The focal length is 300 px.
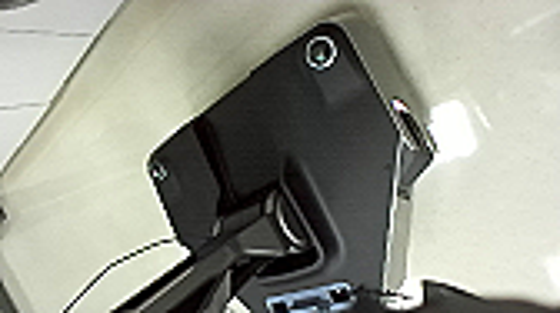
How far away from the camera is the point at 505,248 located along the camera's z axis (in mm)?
726

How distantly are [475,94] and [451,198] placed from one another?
25.3 cm

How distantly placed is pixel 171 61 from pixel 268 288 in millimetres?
799

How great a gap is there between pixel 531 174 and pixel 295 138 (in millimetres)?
542

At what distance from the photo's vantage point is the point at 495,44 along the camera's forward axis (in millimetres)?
635

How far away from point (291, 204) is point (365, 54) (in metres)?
0.295

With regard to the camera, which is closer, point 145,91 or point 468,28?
point 468,28

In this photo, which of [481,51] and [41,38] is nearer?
[481,51]

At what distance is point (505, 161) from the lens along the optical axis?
681 millimetres

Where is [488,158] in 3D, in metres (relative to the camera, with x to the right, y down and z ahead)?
(0.480, 0.004, 0.692)

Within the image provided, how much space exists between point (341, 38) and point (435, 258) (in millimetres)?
637

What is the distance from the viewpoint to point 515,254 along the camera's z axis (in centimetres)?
72.0

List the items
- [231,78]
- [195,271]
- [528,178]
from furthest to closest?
1. [231,78]
2. [528,178]
3. [195,271]

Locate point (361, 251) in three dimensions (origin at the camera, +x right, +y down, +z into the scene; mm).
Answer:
(151, 174, 551)

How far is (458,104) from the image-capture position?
68.7 centimetres

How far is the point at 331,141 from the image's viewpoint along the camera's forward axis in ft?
1.798

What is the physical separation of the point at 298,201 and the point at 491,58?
0.517 metres

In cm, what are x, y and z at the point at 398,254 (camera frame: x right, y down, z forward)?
(23.3, 19.3, 58.9)

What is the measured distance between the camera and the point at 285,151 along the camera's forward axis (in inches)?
23.60

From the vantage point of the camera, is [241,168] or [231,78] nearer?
[241,168]

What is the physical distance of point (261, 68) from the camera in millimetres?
598

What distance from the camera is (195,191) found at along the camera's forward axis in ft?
2.462

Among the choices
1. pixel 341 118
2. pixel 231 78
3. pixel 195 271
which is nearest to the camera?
pixel 195 271
